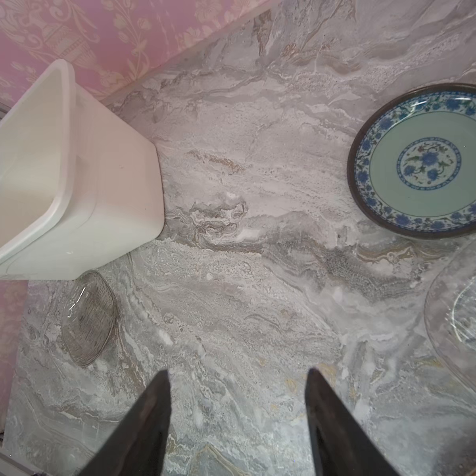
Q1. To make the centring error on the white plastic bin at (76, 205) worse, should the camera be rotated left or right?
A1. Right

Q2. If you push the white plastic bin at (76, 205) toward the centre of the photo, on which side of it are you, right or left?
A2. Left

